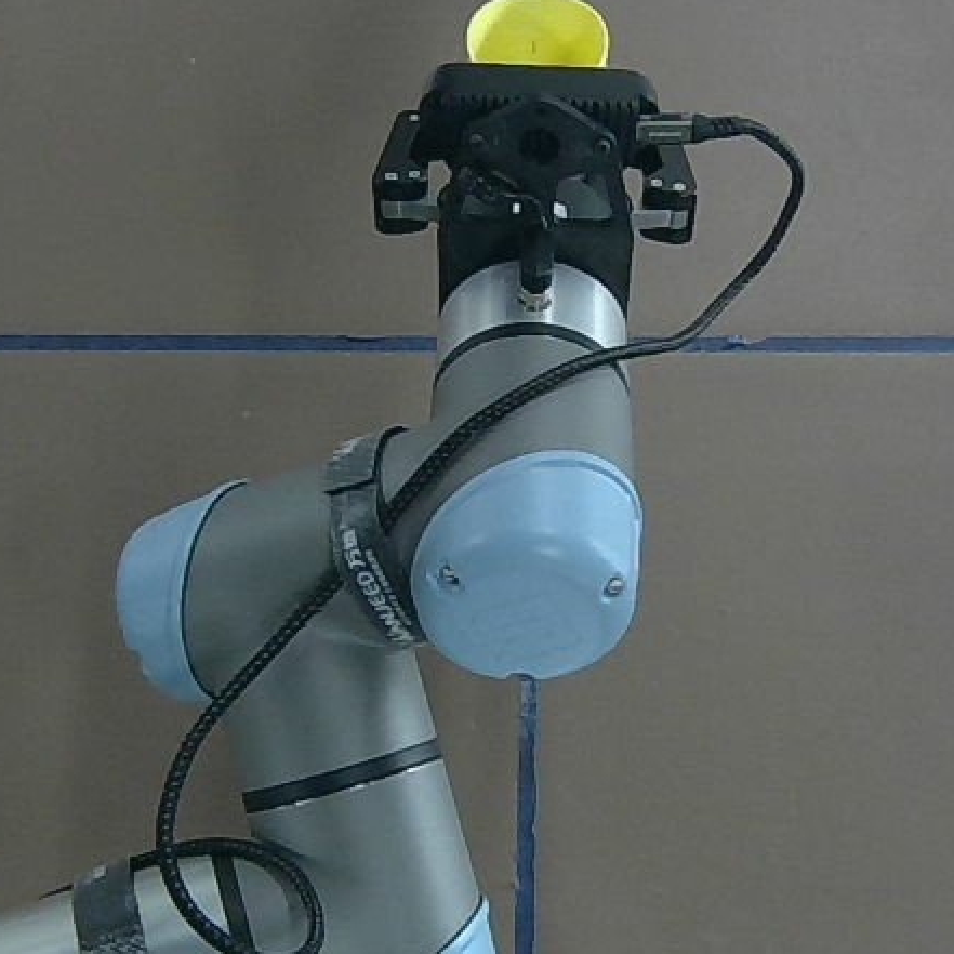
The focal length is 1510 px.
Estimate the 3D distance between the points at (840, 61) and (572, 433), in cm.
55.9
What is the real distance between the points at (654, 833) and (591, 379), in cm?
33.8
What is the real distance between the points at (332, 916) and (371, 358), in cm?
44.0
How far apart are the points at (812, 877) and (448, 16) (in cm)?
58.5
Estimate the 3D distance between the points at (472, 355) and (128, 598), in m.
0.154
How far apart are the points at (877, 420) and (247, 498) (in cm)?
45.1
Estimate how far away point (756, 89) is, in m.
0.966
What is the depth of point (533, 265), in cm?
55.6
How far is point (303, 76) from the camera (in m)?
0.967
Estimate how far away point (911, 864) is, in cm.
79.2
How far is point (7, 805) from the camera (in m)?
0.798
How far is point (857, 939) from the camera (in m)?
0.784
